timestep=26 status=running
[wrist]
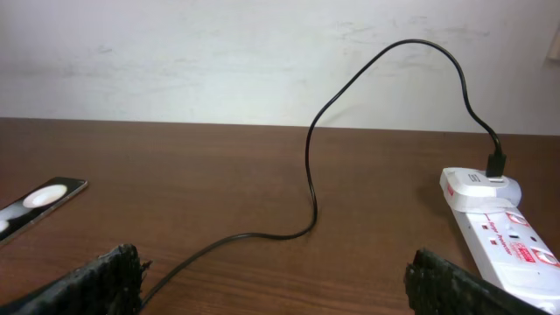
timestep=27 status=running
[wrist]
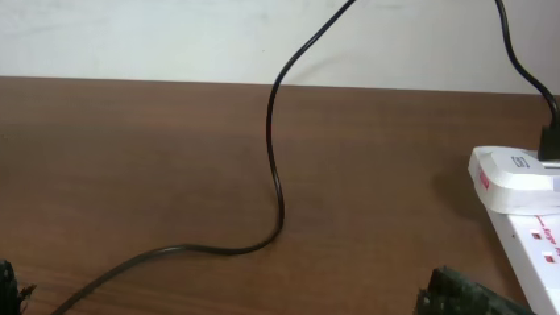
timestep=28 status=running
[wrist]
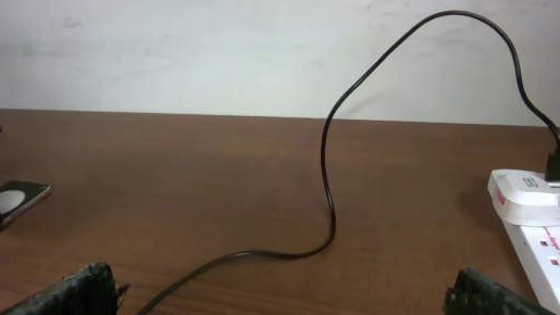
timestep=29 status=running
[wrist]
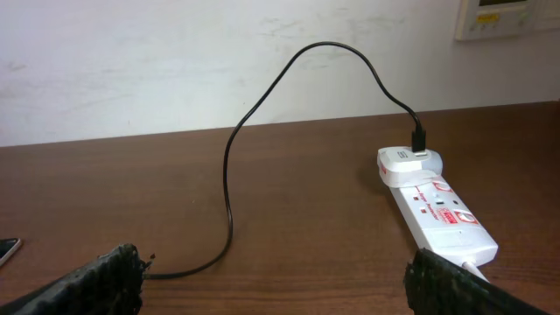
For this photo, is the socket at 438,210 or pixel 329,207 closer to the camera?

the socket at 438,210

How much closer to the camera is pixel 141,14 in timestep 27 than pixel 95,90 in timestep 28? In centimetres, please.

11.8 cm

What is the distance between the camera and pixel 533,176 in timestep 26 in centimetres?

around 42.2 cm

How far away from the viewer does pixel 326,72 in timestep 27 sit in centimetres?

around 61.1 cm

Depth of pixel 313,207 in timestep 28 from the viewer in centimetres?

around 40.5 cm

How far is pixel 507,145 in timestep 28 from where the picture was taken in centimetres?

around 50.6 cm

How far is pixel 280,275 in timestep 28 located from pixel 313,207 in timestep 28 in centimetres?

around 10.7 cm

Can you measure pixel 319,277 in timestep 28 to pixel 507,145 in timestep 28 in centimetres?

around 37.5 cm

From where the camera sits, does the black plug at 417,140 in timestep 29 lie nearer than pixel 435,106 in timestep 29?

yes

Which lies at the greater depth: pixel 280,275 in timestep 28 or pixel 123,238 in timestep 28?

pixel 123,238 in timestep 28

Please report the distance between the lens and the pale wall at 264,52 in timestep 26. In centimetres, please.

around 57.3 cm

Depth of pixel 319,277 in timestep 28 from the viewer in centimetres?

around 31.4 cm

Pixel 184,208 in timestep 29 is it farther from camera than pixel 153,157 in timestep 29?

no

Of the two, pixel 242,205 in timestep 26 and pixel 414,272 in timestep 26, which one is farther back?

pixel 242,205 in timestep 26

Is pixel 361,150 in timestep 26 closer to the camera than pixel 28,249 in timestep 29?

no

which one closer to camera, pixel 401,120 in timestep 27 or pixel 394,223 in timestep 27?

pixel 394,223 in timestep 27

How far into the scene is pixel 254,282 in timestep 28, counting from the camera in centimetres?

around 31.3 cm

